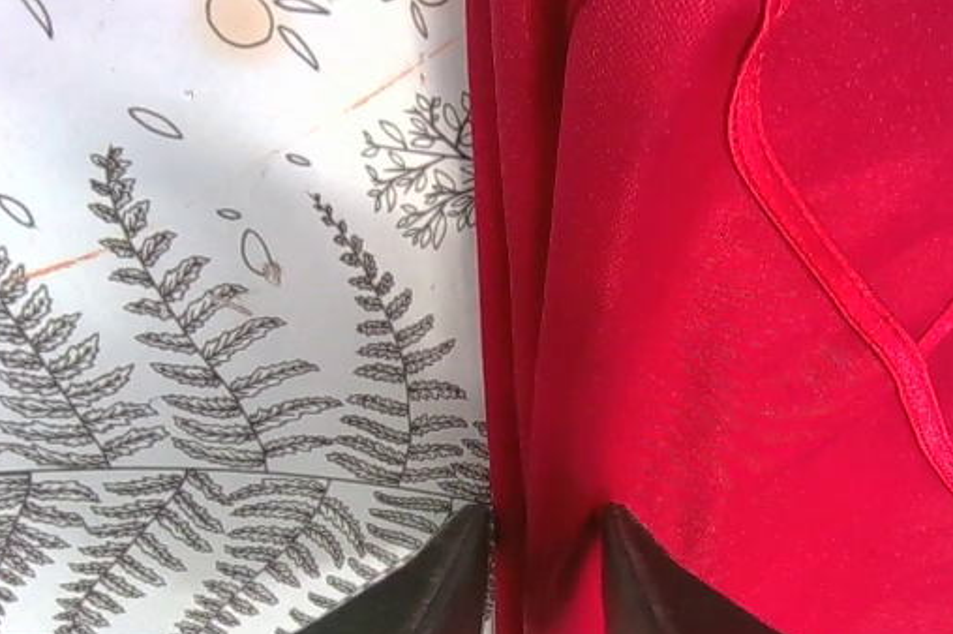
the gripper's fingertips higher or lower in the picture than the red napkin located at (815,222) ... lower
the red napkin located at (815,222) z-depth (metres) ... 0.145
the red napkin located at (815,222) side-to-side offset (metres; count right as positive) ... 0.053
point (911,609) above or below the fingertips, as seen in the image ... below
